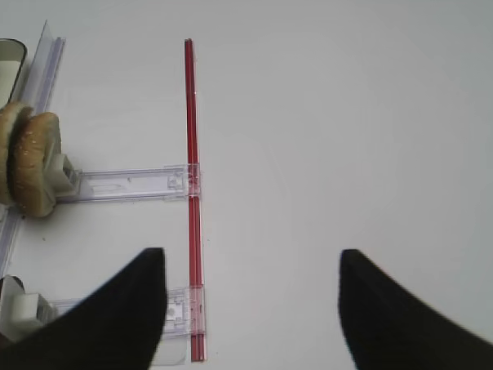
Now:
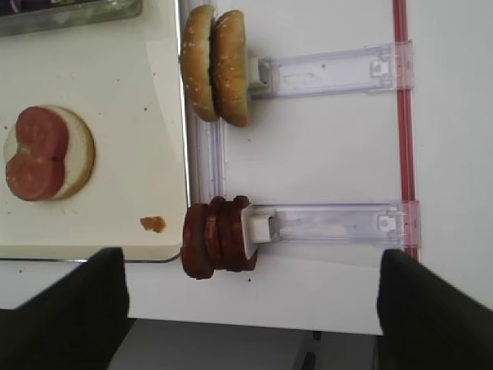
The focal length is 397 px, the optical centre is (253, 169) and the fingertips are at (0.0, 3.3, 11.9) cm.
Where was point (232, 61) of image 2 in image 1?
[35, 136]
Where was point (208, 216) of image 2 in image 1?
out of view
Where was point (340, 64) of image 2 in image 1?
[143, 178]
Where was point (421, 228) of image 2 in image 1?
[206, 313]
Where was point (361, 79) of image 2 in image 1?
[160, 189]
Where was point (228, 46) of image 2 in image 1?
[35, 126]
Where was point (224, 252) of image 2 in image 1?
out of view
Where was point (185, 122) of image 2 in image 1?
out of view
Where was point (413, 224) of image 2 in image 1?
[198, 309]
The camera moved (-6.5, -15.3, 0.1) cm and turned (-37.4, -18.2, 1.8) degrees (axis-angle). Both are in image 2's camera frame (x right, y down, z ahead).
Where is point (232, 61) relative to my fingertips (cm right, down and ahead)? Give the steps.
In image 1: (35, 136)
Lens distortion: small
With the camera's turn undone = (35, 136) rotated by (37.4, 18.2, -1.8) degrees = (137, -156)
Disparity in y = -156 - 61 = -217 px
Pixels from centre = -156 - 169 = -325 px
Depth = (focal length · move down - pixels from centre · move ahead) / disparity = (397 · (-15.3) - (-325) · 0.1) / (-217) = (-6074.1 - (-32.5)) / (-217) = -6041.6 / (-217) = 27.8 cm
Right of the camera = (x - centre x) · depth / focal length = (232 - 253) · 27.8 / 397 = -1.5 cm
Down from the camera = (y - centre y) · depth / focal length = (61 - 169) · 27.8 / 397 = -7.6 cm
From the fingertips = (right, down, depth) - fingertips = (-1.5, -7.6, 27.8) - (0.0, 3.3, 11.9) = (-1.5, -10.9, 15.9) cm
Would the fingertips close on that exact spot? no
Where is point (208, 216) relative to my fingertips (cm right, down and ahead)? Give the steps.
In image 1: out of view, so can't triangulate
Depth ≈ 31.0 cm
Right of the camera = (x - centre x) · depth / focal length = (208 - 253) · 31.0 / 397 = -3.5 cm
Down from the camera = (y - centre y) · depth / focal length = (216 - 169) · 31.0 / 397 = 3.7 cm
From the fingertips = (right, down, depth) - fingertips = (-3.5, 3.7, 31.0) - (0.0, 3.3, 11.9) = (-3.5, 0.4, 19.1) cm
Would the fingertips close on that exact spot? no
